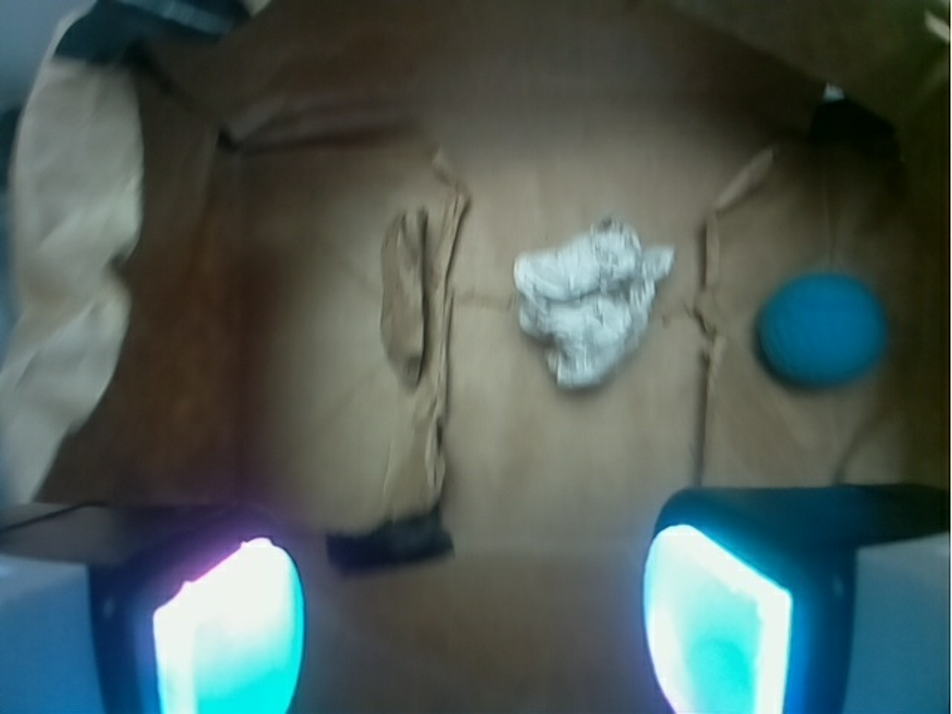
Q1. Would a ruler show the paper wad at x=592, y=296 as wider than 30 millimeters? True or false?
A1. true

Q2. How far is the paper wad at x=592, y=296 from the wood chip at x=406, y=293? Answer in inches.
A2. 2.5 inches

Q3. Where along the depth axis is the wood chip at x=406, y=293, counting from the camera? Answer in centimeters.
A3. 17.3 centimeters

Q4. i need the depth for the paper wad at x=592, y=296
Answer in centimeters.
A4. 15.3 centimeters

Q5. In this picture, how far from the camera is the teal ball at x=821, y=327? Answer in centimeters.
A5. 15.5 centimeters

